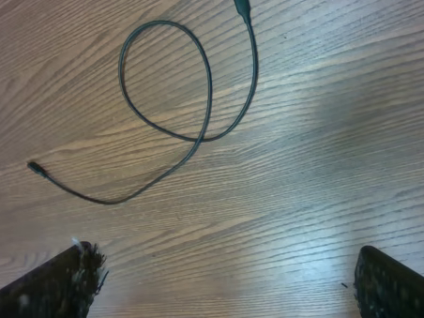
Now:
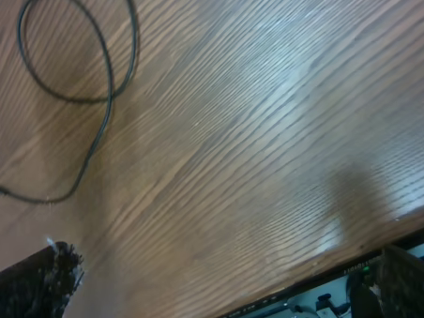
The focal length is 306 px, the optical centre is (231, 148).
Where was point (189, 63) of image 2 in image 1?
[288, 145]
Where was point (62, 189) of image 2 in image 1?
[108, 194]
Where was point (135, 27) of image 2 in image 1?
[251, 93]
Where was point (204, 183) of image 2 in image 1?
[257, 243]
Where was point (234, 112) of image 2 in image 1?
[311, 200]
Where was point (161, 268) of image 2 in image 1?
[182, 292]
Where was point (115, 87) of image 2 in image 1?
[206, 133]
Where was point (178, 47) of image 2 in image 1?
[284, 128]
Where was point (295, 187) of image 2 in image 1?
[338, 276]
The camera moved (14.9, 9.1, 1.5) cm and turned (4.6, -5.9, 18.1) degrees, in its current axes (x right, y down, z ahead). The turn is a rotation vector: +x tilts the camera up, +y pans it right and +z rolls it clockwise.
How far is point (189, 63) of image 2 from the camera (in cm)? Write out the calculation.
Match in image 1: (288, 145)
Lens distortion: small
Without the rotation = (288, 145) rotated by (-4.6, 5.9, -18.1) degrees = (321, 146)
Disparity in x = 321 − 189 = 132 px
Pixels from centre = 321 − 231 = 90 px
Depth = (focal length × move right − pixels from centre × move ahead) / disparity = (306 × 14.9 − 90 × 1.5) / 132 = (4559.4 − 135) / 132 = 4424.4 / 132 = 33.5 cm
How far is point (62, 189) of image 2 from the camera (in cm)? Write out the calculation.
Match in image 1: (108, 194)
Lens distortion: small
Without the rotation = (108, 194) rotated by (-4.6, 5.9, -18.1) degrees = (164, 248)
Disparity in x = 164 − 62 = 102 px
Pixels from centre = 164 − 231 = -67 px
Depth = (focal length × move right − pixels from centre × move ahead) / disparity = (306 × 14.9 − (-67) × 1.5) / 102 = (4559.4 − (-100.5)) / 102 = 4659.9 / 102 = 45.7 cm
